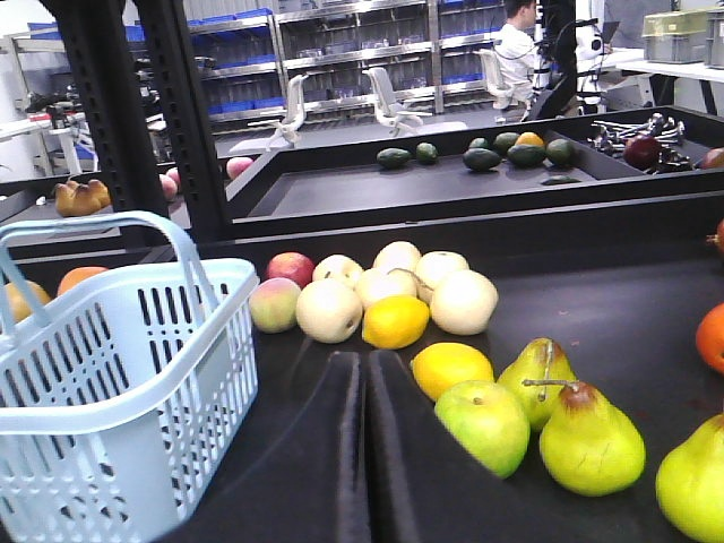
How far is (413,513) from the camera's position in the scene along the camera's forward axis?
0.064 metres

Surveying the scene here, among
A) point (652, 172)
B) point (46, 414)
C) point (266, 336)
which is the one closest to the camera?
point (46, 414)

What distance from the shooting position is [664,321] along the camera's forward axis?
679mm

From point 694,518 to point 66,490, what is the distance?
44.6 cm

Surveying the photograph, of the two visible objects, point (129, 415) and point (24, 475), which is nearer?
point (129, 415)

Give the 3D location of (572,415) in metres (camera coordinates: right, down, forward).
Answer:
(0.164, 0.123, 0.430)

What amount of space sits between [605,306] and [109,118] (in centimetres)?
82.2

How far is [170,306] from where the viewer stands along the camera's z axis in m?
0.671

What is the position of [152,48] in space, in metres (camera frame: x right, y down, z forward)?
(-0.323, -0.325, 0.887)

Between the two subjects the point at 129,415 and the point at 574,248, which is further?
the point at 574,248

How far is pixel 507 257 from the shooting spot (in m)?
0.926

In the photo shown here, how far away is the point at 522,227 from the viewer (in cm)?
91.2

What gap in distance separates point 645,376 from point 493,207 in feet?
1.567

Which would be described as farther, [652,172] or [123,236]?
[652,172]

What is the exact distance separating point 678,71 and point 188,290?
2.651 metres

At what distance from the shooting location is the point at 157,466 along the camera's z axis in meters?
0.421

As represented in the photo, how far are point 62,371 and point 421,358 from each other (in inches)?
14.08

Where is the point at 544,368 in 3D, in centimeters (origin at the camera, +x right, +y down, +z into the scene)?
(16.5, 10.1, 49.5)

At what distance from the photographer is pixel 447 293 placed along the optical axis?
686 millimetres

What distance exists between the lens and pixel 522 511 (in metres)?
0.065

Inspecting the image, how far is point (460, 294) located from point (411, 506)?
62.4 cm

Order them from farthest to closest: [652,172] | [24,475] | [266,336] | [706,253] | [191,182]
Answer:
[652,172] → [191,182] → [706,253] → [266,336] → [24,475]

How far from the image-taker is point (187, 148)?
0.936m
